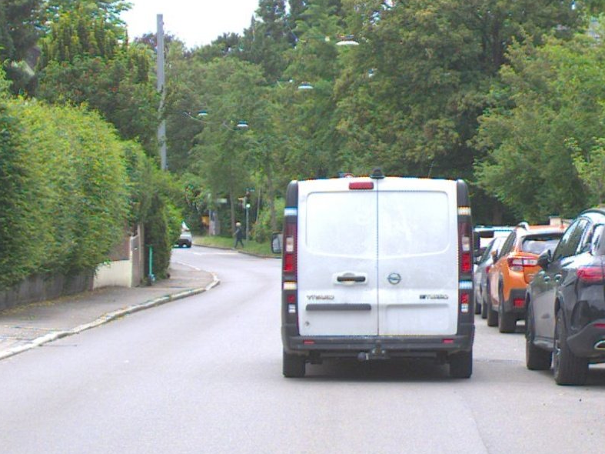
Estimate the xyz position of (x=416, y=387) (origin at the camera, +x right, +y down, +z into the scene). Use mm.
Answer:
(1004, 1406, 23256)

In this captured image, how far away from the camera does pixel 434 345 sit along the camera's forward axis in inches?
953

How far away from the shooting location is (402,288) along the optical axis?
24287 mm

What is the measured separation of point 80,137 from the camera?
47543 millimetres

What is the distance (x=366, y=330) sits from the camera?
24.3m

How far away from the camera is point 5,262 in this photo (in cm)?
4242

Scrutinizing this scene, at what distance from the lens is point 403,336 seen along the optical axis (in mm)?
24205

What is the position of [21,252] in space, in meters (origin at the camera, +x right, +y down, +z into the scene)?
(-4.51, 0.42, 42.53)

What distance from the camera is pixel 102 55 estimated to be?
220ft

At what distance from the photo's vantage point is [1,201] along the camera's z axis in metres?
42.2

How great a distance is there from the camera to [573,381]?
2443cm
